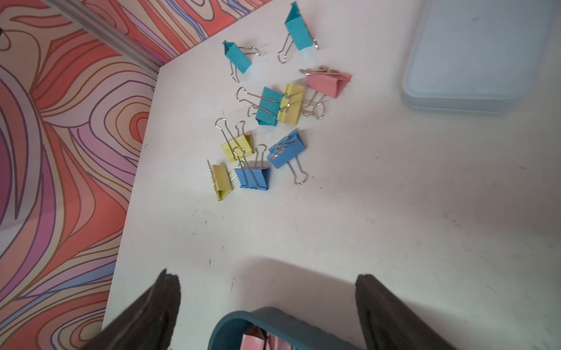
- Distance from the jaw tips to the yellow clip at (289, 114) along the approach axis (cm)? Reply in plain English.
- Along the gripper's pointing direction, the yellow clip at (289, 114) lies ahead of the fingertips by 23.2 cm.
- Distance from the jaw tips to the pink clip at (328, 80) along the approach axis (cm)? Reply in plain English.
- Along the gripper's pointing direction, the pink clip at (328, 80) lies ahead of the fingertips by 22.2 cm.
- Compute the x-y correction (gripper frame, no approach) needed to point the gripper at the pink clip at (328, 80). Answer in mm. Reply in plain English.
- To line the gripper up with the pink clip at (328, 80) in its own frame, it should move 74 mm to the right and 76 mm up.
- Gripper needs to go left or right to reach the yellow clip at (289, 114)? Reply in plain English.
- Horizontally, the yellow clip at (289, 114) is offset from the gripper to the right.
